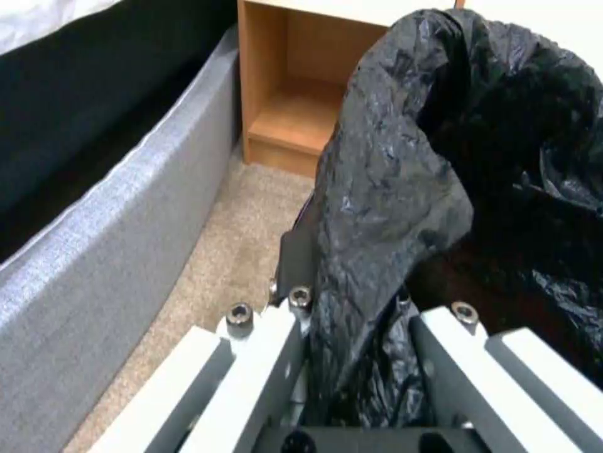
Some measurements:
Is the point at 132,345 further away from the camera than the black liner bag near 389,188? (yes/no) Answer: Yes.
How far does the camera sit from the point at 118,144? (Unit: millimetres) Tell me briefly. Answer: The depth is 422 mm.
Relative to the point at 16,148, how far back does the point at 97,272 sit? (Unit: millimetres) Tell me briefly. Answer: The gap is 52 mm.
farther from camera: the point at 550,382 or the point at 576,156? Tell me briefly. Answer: The point at 576,156 lies farther out.
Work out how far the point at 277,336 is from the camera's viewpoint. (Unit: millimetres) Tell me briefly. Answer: It's 88 mm away.
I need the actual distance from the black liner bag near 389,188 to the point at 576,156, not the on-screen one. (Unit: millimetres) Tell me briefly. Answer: Estimated: 145 mm.
